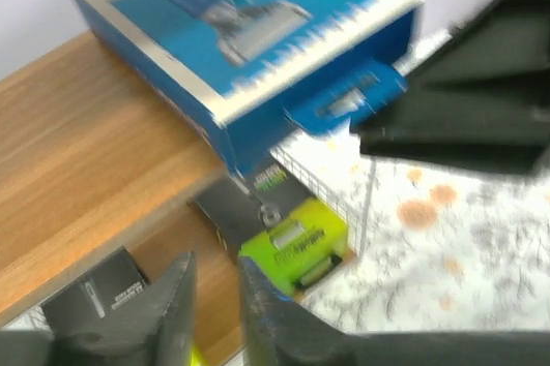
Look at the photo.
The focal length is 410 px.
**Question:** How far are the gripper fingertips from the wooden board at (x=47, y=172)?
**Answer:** approx 12.9 cm

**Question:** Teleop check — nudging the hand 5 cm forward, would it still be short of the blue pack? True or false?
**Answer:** True.

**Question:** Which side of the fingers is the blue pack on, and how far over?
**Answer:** For the blue pack: 2.0 cm right.

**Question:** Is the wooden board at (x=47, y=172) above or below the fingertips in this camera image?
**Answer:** The wooden board at (x=47, y=172) appears above the fingertips in the camera image.

